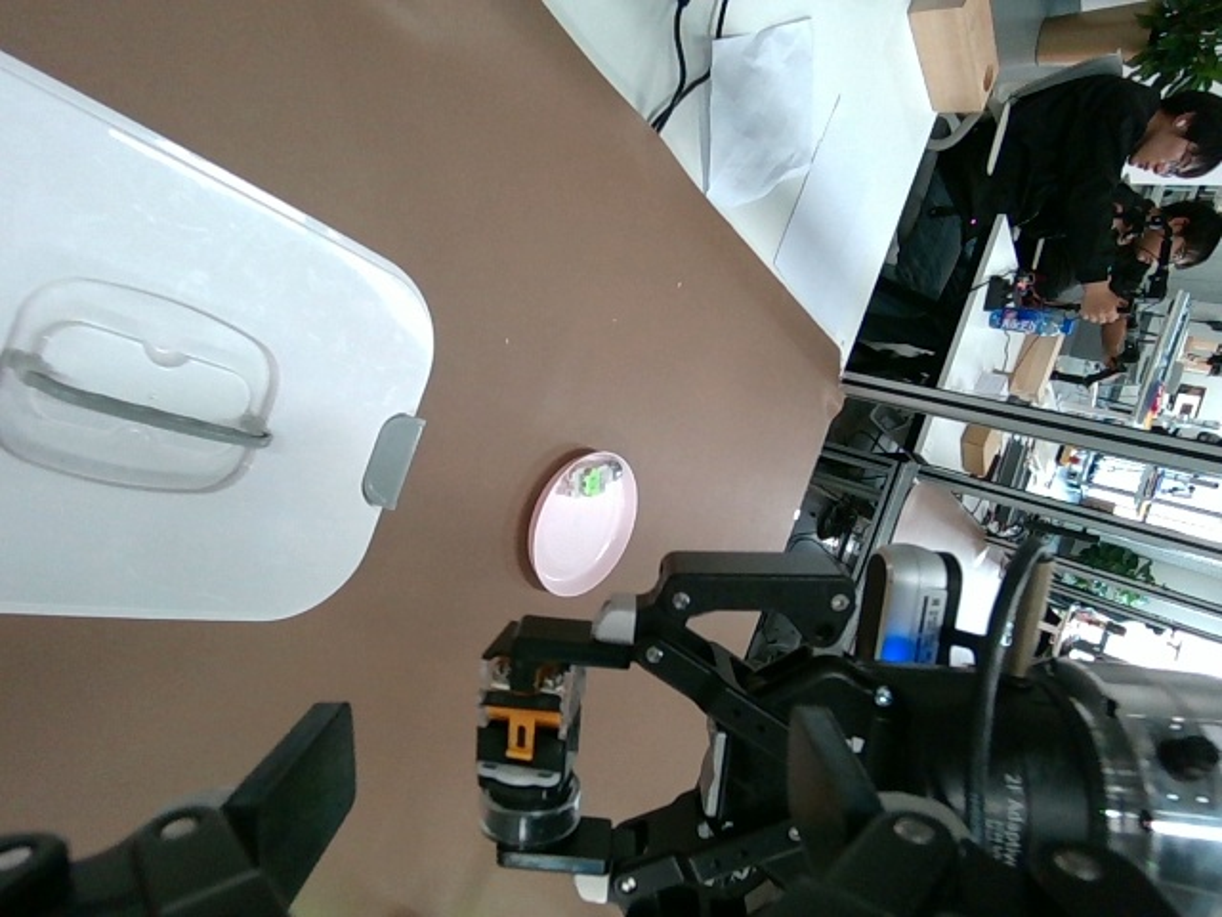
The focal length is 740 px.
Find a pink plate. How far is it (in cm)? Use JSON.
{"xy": [583, 520], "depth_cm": 90.5}
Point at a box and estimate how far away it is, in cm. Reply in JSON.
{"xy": [951, 29], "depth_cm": 126.2}
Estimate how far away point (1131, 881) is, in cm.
9.3
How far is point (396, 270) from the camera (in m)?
0.462
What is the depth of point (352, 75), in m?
0.554
